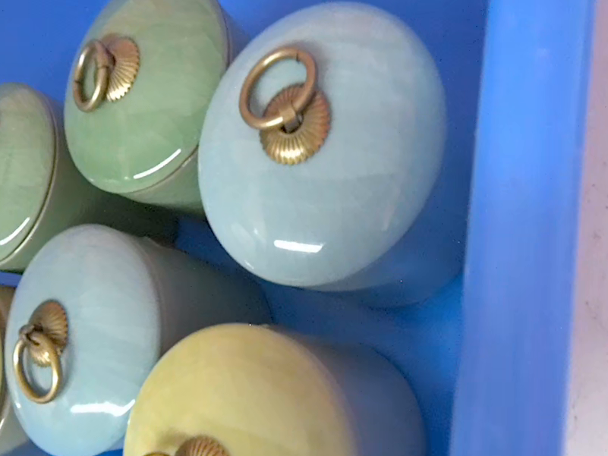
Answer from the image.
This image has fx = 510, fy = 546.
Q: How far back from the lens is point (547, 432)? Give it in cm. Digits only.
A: 8.3
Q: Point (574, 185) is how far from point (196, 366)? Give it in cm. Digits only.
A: 10.9
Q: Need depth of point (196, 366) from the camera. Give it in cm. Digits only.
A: 15.0
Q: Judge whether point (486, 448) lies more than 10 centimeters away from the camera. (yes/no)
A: no
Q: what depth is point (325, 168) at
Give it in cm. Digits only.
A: 14.1
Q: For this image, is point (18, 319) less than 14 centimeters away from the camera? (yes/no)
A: no
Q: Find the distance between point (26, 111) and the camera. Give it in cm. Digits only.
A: 22.4
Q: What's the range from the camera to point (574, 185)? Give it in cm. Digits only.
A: 9.0
